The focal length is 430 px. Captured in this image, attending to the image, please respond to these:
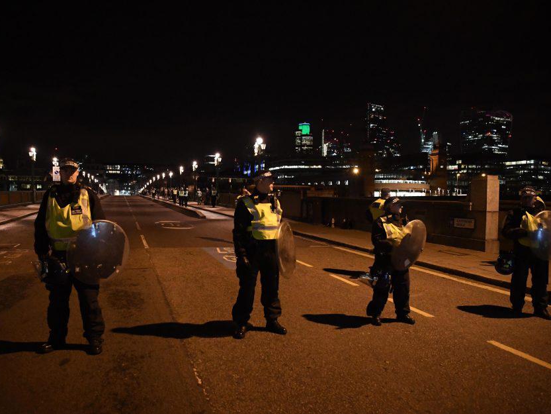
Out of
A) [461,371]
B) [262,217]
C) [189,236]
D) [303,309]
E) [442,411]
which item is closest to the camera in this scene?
[442,411]

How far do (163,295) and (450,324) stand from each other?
4.41 meters

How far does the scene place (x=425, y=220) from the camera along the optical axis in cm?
1455

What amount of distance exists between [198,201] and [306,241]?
121ft

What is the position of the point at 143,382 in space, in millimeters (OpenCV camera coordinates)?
(-1201, 1591, 3843)

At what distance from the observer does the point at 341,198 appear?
20.2 metres

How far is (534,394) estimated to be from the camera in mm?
3826

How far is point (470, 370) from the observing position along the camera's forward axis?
4.31m

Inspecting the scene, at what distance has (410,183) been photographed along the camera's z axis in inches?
2777

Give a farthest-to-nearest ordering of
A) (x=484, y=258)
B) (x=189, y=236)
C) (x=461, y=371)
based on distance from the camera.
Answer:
(x=189, y=236)
(x=484, y=258)
(x=461, y=371)

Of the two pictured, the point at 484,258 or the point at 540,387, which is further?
the point at 484,258

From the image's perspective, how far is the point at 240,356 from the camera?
4505mm

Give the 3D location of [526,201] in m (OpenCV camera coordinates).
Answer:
(3.71, -0.08, 6.47)

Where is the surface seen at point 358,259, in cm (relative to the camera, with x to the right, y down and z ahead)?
(223, 142, 1157)

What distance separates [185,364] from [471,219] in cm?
1089

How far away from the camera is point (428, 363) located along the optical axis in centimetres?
445

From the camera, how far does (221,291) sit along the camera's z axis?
24.5 ft

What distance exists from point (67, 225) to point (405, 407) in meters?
3.61

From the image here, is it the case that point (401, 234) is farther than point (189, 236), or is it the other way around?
point (189, 236)

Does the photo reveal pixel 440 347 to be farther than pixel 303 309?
No

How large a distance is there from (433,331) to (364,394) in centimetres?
221

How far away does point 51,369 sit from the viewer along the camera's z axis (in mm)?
4067

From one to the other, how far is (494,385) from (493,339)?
4.75 ft
